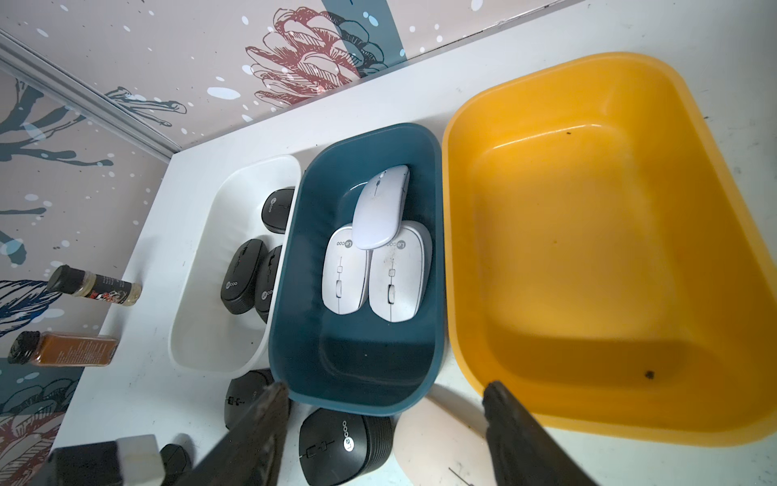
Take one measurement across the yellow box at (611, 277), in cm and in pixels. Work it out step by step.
Real span: about 24.7 cm
Edges: (605, 53), (616, 436)
Apparent span = sqrt((616 - 605)^2 + (436 - 53)^2) = 383 px
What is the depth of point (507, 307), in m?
0.24
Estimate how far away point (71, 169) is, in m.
0.55
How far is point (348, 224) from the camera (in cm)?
31.7
